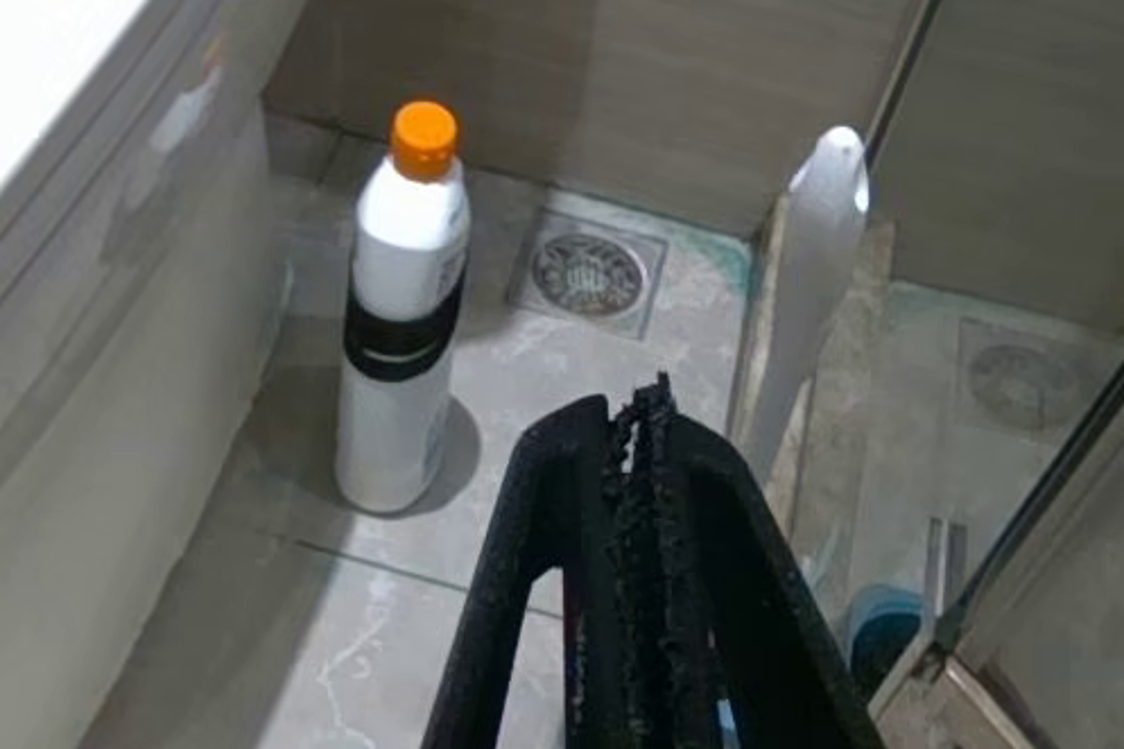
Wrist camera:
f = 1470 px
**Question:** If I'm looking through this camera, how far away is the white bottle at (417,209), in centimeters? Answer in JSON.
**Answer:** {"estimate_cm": 72.0}

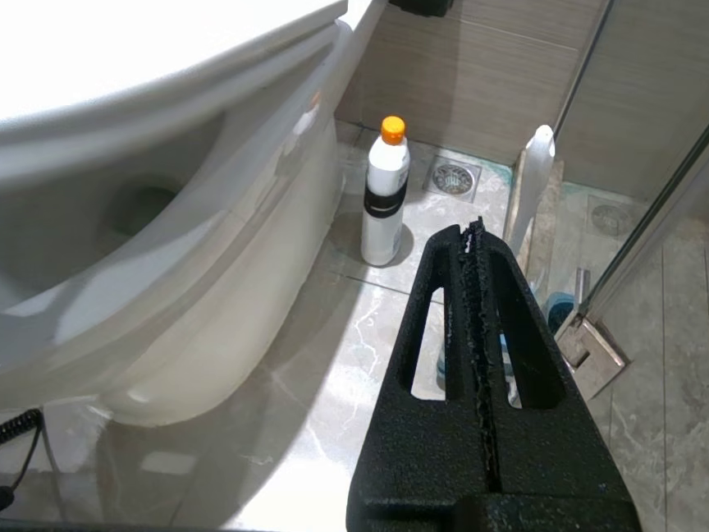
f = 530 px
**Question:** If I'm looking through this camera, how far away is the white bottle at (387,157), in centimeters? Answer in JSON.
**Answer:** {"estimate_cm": 71.8}

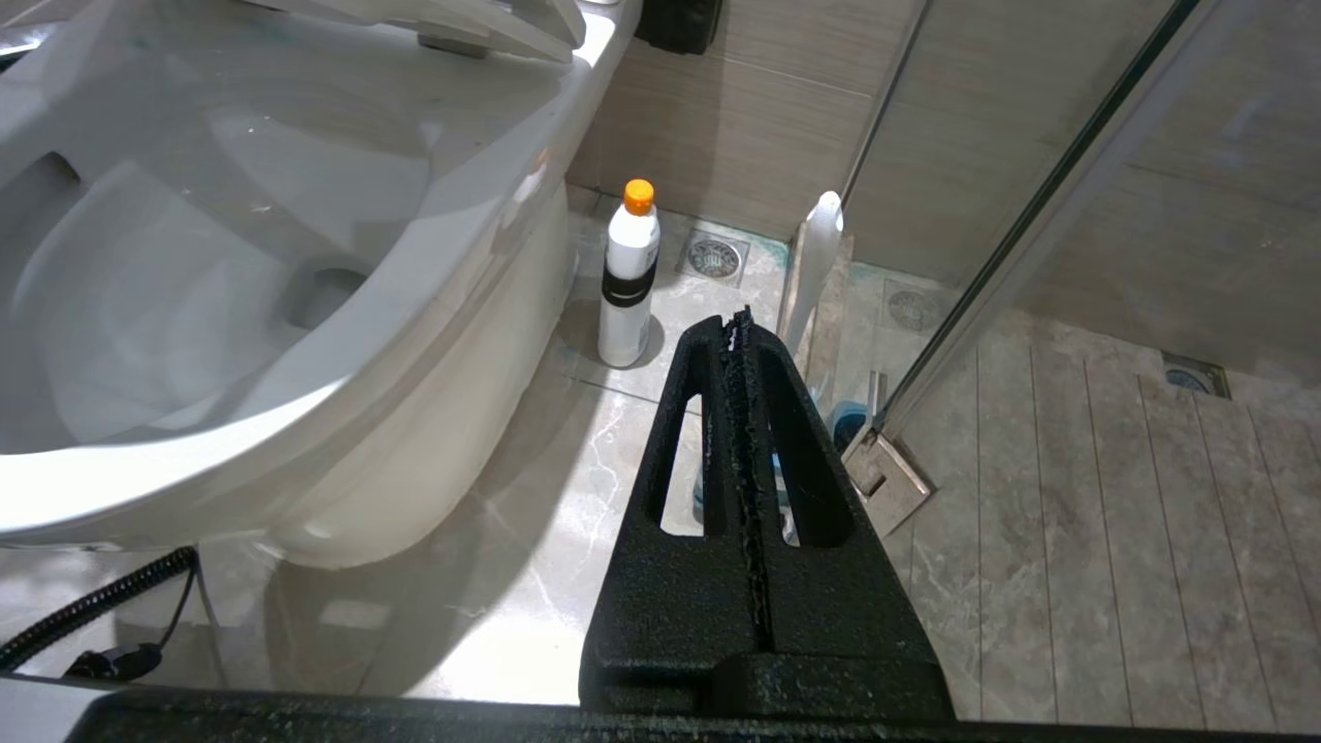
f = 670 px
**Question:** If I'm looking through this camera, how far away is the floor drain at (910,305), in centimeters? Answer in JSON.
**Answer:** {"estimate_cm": 100.5}

